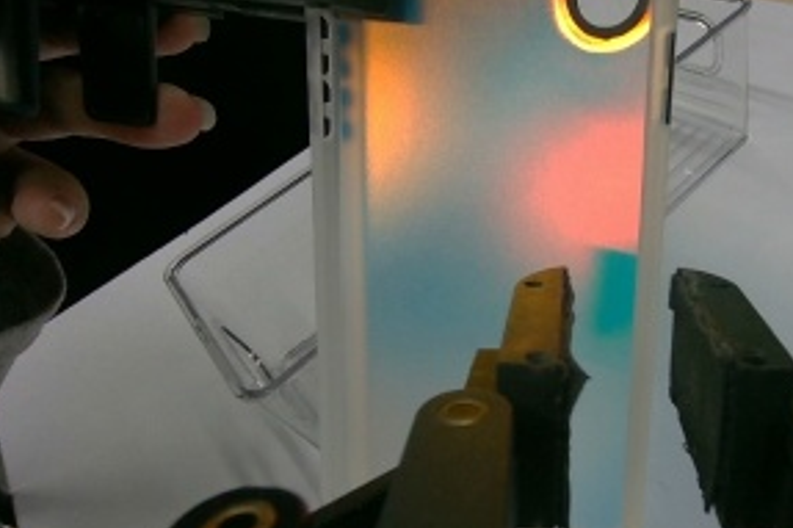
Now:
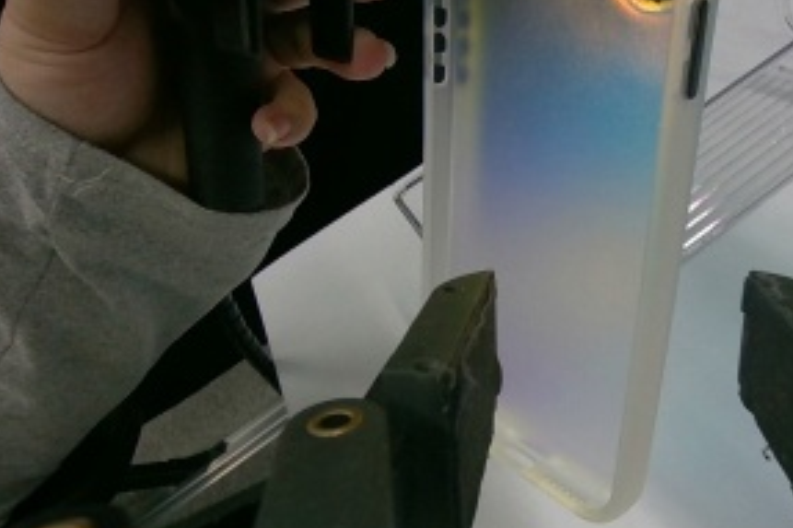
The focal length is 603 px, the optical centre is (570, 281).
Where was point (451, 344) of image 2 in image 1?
on the gripper
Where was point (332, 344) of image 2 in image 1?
[103, 464]
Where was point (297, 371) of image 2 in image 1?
[50, 509]
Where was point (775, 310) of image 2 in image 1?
on the gripper
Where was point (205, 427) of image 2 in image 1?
out of view
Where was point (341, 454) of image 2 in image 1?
on the gripper
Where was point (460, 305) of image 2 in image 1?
on the gripper
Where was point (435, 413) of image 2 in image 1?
on the gripper
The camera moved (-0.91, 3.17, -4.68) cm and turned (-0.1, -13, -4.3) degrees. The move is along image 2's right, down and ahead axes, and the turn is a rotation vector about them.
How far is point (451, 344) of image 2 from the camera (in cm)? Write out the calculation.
Same point in image 1: it moves with the camera, so can't triangulate
Estimated depth: about 7.8 cm
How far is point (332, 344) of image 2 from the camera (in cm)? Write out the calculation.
Same point in image 1: (103, 464)
Lens distortion: small
Without the rotation = (103, 464) rotated by (0.1, 13, 4.3) degrees = (282, 413)
Shift in y = 413 - 344 = 69 px
Pixels from centre = 413 - 281 = 132 px
Depth = (focal length * move down - pixels from centre * move ahead) / shift = (603 * 3.17 - 132 * (-4.68)) / 69 = (1911.51 - (-617.76)) / 69 = 2529.27 / 69 = 36.7 cm
